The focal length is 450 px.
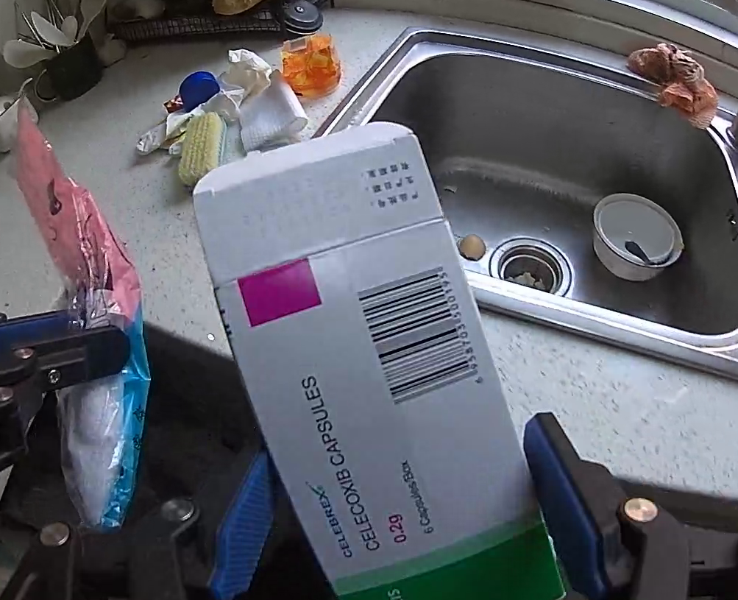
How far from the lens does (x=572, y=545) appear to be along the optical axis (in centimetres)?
7.1

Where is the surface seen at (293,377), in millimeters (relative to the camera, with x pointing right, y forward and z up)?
(-15, 89, -16)

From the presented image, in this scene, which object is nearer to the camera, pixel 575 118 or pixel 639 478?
pixel 639 478

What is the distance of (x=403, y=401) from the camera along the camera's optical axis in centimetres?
9.0

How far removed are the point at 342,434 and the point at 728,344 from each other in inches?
11.85

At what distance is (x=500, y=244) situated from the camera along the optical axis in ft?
1.799

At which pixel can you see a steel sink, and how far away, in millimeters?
[555, 127], 516 millimeters

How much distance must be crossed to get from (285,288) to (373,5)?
64.6 centimetres

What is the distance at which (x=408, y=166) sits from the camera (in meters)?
0.094

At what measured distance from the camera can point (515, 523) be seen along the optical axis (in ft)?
0.292

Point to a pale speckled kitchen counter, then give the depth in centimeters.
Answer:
(665, 392), 22.9 centimeters

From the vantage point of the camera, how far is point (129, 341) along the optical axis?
14.6cm

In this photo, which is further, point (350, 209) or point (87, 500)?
point (87, 500)

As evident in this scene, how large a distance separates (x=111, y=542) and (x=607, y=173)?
2.086 ft

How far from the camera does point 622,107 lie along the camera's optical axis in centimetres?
44.9

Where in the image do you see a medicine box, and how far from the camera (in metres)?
(363, 363), 0.090 metres

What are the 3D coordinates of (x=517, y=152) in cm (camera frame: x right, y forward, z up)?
(20.4, 57.1, 20.7)

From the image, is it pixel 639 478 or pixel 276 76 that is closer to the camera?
pixel 639 478

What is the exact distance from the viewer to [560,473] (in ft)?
0.264

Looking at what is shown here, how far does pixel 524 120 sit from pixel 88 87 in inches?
25.85
